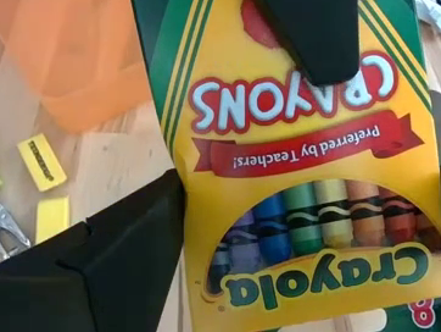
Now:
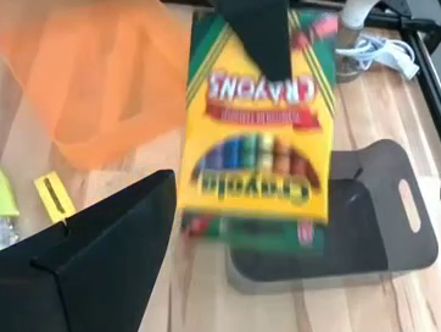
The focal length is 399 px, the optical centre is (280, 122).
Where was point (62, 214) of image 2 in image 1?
[51, 182]
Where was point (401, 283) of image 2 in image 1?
out of view
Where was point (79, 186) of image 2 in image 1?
[71, 150]
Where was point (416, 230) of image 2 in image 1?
out of view
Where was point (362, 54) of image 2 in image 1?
hidden
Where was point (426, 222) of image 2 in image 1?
out of view
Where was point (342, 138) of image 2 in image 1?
hidden
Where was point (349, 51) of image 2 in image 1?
out of view
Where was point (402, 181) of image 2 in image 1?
out of view
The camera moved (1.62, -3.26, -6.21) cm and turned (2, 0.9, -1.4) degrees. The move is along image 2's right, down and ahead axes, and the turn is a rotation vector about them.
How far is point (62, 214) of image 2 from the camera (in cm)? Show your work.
Same point in image 1: (51, 182)
Lens distortion: small
Without the rotation = (51, 182) rotated by (-2, -0.9, 1.4) degrees = (40, 191)
Disparity in y = 191 − 214 = -23 px
Pixels from centre = 191 − 122 = 69 px
Depth = (focal length × move down − pixels from centre × move ahead) ÷ disparity = (399 × (-3.26) − 69 × (-6.21)) ÷ (-23) = (-1300.74 − (-428.49)) ÷ (-23) = -872.25 ÷ (-23) = 37.9 cm
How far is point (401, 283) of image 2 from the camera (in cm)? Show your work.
Same point in image 1: out of view, so can't triangulate
Depth by eye ≈ 42.8 cm
